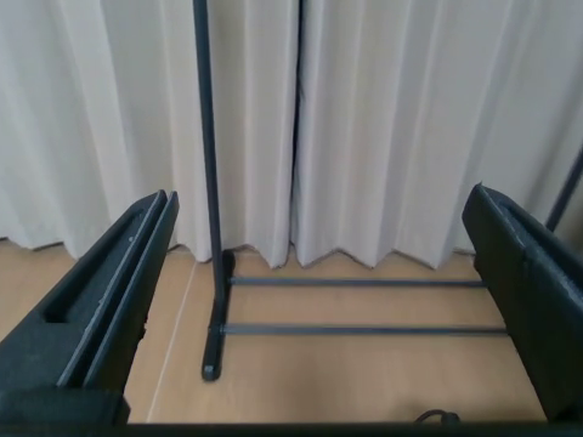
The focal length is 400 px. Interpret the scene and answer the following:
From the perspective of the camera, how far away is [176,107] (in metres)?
0.924

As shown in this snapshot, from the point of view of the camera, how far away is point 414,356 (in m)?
0.938

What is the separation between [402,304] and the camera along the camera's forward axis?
42.01 inches

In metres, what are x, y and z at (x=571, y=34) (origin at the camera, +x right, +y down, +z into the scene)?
(0.592, -0.389, 0.832)

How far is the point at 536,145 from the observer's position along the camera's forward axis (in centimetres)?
97.3

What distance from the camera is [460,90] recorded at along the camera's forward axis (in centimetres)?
88.4

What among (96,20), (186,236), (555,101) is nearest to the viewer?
(96,20)

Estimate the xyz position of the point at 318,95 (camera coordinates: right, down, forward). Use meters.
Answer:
(0.061, -0.271, 0.868)

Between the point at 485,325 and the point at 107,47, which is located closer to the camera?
the point at 107,47

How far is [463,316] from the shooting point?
1.039 meters

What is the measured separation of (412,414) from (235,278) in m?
0.556

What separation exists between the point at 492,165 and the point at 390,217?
0.291m

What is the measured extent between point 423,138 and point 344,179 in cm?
21.8

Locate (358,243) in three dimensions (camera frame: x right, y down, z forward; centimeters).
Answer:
(19.3, 7.0, 113.1)

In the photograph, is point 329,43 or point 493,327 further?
point 493,327

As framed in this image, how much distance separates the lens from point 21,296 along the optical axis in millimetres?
1043

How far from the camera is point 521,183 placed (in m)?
1.038

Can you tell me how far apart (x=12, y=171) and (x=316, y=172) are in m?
0.771

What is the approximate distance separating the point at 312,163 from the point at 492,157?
0.466 metres

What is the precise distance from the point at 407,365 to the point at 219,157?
674mm

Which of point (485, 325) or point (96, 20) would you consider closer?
point (96, 20)

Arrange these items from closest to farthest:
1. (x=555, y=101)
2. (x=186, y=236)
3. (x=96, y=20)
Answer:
(x=96, y=20), (x=555, y=101), (x=186, y=236)

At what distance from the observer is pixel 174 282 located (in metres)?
1.101
